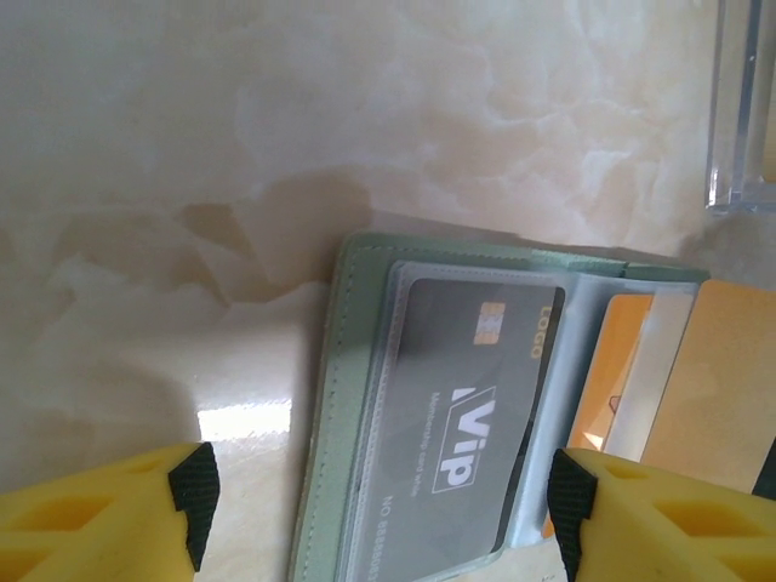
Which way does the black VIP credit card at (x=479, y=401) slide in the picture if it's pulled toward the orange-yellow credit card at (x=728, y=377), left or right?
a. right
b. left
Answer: a
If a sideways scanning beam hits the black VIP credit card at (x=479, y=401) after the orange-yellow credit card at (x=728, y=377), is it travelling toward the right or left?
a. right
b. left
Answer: b
